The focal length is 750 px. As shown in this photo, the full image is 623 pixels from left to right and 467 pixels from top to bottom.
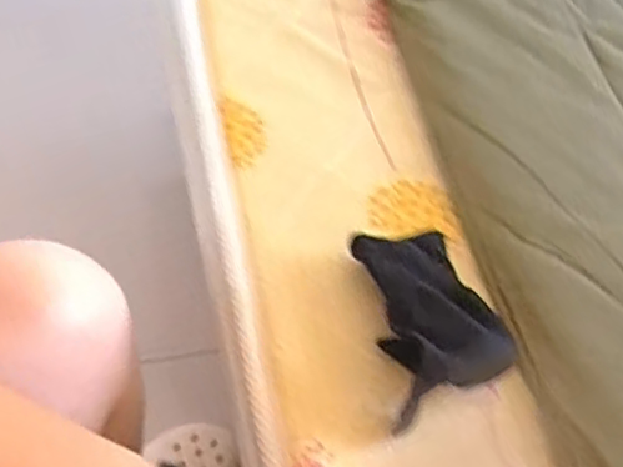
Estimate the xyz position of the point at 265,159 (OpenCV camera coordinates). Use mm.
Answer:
(-34, -55, 552)

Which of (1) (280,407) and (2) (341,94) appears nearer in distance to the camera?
(1) (280,407)

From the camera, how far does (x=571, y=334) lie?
0.499m

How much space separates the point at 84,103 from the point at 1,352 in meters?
0.774

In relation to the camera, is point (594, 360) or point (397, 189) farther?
point (397, 189)

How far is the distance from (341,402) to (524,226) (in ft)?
0.605

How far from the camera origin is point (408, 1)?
635 mm

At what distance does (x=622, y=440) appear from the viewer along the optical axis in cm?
46.0

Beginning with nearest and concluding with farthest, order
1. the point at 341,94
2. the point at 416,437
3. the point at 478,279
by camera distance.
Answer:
the point at 416,437, the point at 478,279, the point at 341,94

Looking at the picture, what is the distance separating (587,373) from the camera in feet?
1.590

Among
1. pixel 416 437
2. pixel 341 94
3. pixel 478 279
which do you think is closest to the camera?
pixel 416 437

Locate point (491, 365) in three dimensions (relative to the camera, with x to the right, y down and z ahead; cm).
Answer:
(10.8, 7.9, 45.5)

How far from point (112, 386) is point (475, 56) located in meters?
0.379

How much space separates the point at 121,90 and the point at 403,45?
2.045ft

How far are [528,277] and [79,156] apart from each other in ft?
2.673

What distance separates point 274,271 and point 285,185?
71 mm

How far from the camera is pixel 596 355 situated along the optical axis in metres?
0.490

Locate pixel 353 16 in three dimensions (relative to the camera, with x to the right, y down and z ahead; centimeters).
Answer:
(3.6, -18.6, 64.4)

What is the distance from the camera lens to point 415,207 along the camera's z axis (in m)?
0.544

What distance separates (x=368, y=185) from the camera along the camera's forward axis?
0.550 meters

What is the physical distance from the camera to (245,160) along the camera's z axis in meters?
0.550

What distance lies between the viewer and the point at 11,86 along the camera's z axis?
1101mm

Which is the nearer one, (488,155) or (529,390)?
(529,390)
